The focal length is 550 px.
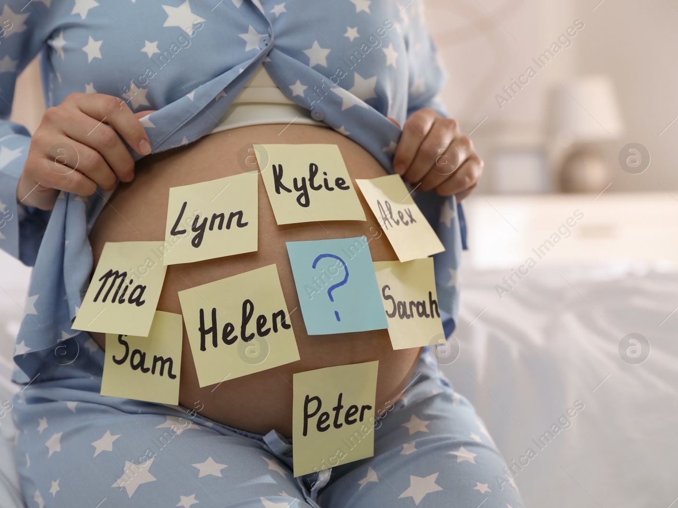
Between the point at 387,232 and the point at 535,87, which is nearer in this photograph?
the point at 387,232

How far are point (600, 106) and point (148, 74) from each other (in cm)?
250

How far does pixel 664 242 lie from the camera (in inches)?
98.0

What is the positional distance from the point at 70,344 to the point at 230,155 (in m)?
0.28

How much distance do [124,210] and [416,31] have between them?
483 mm

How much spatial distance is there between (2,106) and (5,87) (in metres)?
0.03

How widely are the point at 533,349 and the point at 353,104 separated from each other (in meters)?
0.58

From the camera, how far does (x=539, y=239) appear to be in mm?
2611

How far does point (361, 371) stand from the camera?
56 cm

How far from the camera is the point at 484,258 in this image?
2660 mm

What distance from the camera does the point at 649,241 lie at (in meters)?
2.48

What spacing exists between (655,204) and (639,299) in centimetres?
158

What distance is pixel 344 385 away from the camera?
56 centimetres

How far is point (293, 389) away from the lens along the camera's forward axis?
0.54 m

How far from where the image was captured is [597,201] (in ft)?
8.28

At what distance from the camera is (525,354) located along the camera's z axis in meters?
0.97

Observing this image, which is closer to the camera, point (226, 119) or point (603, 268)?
point (226, 119)

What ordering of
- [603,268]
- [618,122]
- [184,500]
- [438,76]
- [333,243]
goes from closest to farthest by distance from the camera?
[184,500], [333,243], [438,76], [603,268], [618,122]

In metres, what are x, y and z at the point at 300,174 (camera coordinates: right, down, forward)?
(-0.04, -0.08, 0.59)

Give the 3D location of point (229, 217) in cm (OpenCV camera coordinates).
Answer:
(-11, -4, 55)

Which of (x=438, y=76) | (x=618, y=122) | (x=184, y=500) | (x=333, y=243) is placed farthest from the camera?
(x=618, y=122)

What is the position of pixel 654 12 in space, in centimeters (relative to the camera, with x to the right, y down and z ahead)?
(153, -117, 266)

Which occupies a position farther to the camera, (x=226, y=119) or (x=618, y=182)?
(x=618, y=182)
